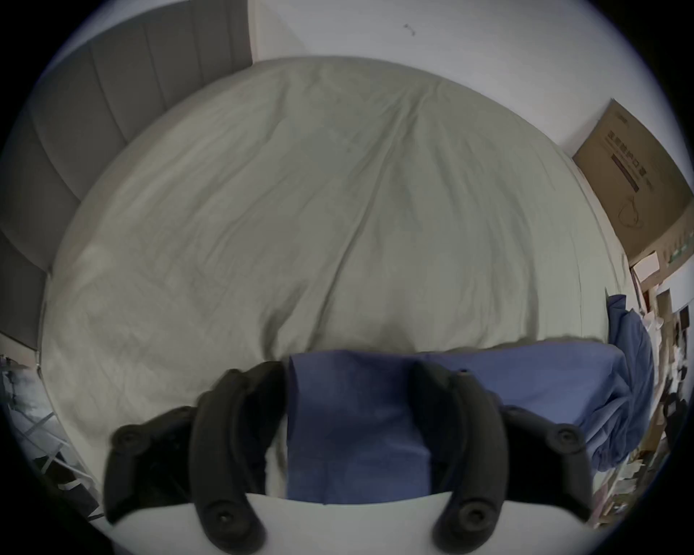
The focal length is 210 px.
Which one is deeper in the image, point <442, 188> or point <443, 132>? Point <443, 132>
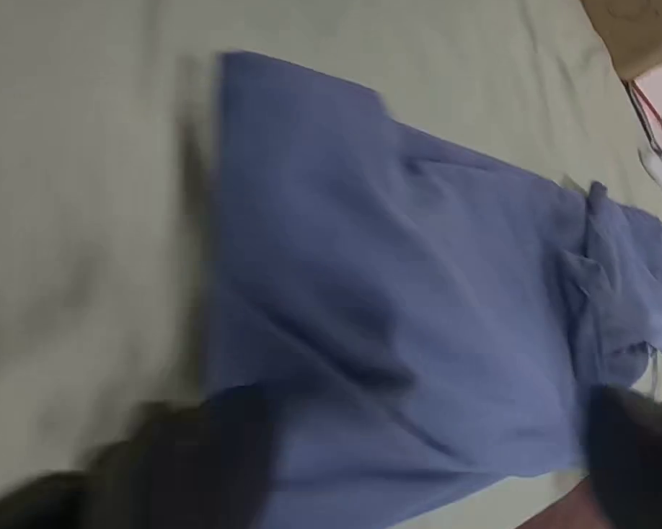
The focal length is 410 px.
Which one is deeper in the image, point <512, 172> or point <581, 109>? Point <581, 109>
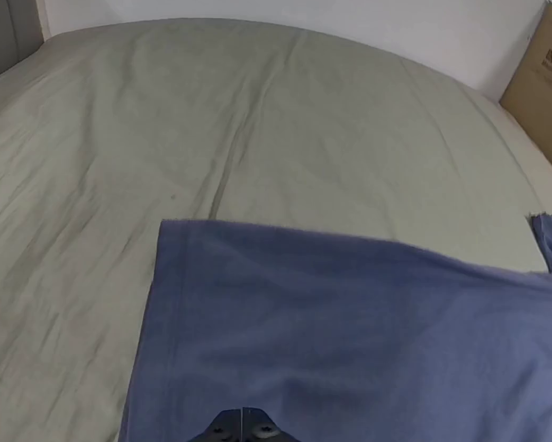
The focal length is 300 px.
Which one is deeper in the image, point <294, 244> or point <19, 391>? Point <294, 244>
